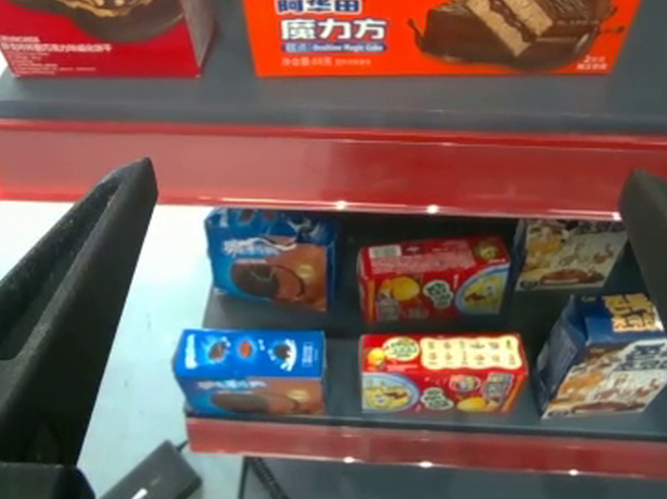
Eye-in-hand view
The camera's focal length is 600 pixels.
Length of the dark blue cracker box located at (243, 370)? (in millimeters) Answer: Looks like 131 mm.
